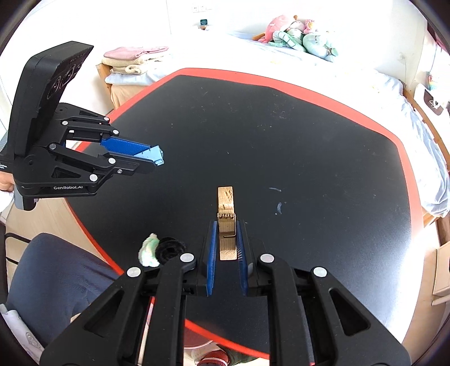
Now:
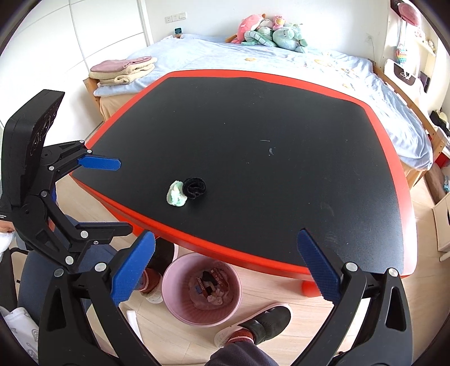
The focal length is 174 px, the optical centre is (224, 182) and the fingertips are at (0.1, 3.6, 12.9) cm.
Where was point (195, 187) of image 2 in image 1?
[171, 253]
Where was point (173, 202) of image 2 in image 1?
[144, 264]
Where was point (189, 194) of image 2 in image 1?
[161, 260]
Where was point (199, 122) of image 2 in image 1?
[196, 145]
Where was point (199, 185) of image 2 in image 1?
[176, 251]
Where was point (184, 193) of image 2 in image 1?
[157, 258]
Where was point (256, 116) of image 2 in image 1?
[269, 147]
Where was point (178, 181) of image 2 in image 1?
[155, 236]
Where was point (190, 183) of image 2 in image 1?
[166, 247]
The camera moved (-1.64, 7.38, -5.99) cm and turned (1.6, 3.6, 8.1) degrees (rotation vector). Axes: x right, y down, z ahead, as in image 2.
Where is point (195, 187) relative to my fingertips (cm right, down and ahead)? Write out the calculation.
In image 1: (171, 253)
Lens distortion: small
Corrected for the turn = (171, 253) rotated by (-1.6, -3.6, -8.1) degrees = (169, 268)
Disparity in y = 268 - 187 = 81 px
Pixels from centre = 268 - 182 = 86 px
Depth = (focal length × move down - pixels from centre × move ahead) / disparity = (174 × 7.38 - 86 × (-5.99)) / 81 = (1284.12 - (-515.14)) / 81 = 1799.26 / 81 = 22.2 cm
Right of the camera = (x - centre x) × depth / focal length = (195 - 224) × 22.2 / 174 = -3.7 cm
Down from the camera = (y - centre y) × depth / focal length = (187 - 182) × 22.2 / 174 = 0.6 cm
From the fingertips = (right, down, depth) - fingertips = (-3.7, 0.6, 22.2) - (0.1, 3.6, 12.9) = (-3.8, -3.0, 9.3) cm
Would closing now pinch that exact spot? no
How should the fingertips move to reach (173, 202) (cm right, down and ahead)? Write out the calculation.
In image 1: (144, 264)
Lens distortion: too large to triangulate
Depth by eye ≈ 20.1 cm
Right of the camera ≈ -6.1 cm
Down from the camera ≈ 2.3 cm
From the fingertips = (right, down, depth) - fingertips = (-6.1, 2.3, 20.1) - (0.1, 3.6, 12.9) = (-6.2, -1.3, 7.2) cm
Would closing now pinch that exact spot? no
